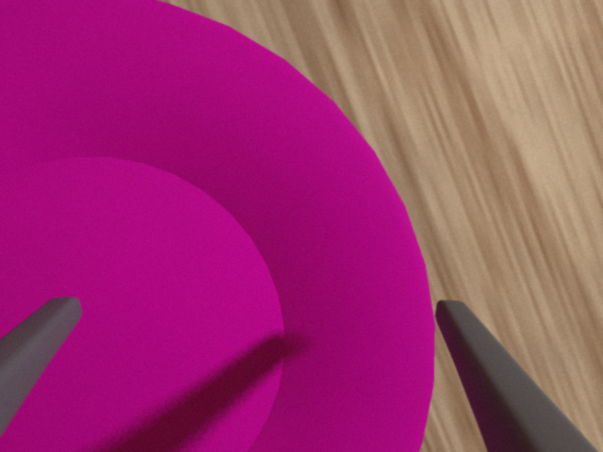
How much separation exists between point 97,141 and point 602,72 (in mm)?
150

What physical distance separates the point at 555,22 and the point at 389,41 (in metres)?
0.050

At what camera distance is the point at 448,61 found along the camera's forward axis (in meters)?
0.134

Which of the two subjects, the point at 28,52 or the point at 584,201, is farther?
the point at 584,201

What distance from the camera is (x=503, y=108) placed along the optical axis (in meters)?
0.135

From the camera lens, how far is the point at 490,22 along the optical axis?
13.3 centimetres

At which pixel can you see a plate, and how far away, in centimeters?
(200, 243), 13.1 centimeters

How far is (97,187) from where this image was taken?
129 mm

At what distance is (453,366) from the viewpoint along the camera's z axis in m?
0.140

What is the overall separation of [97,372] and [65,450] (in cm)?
2.6

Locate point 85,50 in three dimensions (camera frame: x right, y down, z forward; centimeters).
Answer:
(-5.7, -4.6, 11.8)

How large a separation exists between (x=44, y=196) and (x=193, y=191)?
43 mm

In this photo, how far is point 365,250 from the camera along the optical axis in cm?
12.3

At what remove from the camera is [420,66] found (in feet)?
0.438

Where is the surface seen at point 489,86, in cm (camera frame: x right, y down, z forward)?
(5.6, -4.2, 13.4)

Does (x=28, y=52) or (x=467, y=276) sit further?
(x=467, y=276)

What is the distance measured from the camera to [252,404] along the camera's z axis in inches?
5.28
